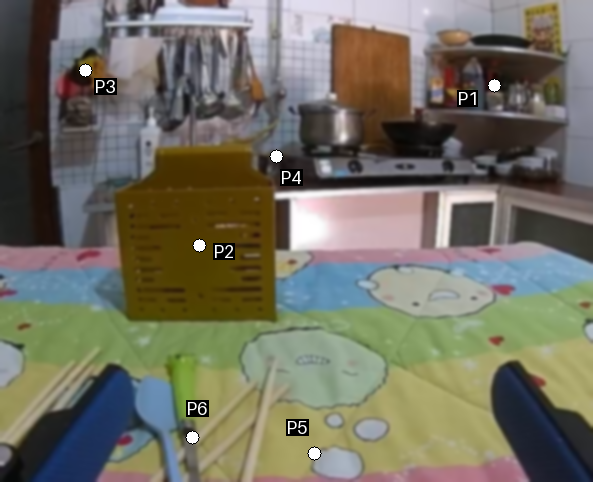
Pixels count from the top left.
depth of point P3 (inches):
52
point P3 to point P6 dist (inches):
57
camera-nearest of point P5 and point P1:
point P5
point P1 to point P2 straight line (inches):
80
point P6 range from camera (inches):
9
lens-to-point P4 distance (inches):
68
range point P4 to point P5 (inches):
62
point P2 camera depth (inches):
16
